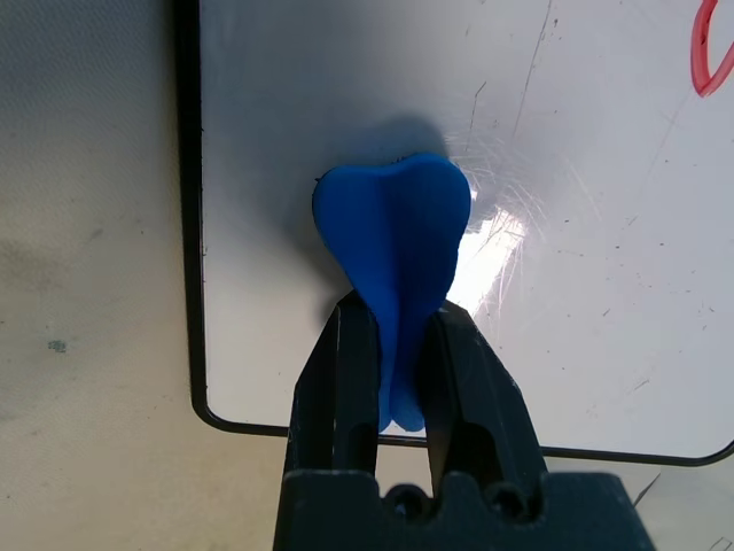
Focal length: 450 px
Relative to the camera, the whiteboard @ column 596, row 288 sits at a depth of 14.1 centimeters.
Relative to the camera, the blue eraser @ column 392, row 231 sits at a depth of 10.4 centimeters.
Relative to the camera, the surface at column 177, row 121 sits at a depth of 10.9 centimeters.
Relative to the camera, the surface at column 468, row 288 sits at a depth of 13.8 centimeters.
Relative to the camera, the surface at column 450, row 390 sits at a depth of 8.5 centimeters.
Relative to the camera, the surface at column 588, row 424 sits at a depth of 17.3 centimeters.
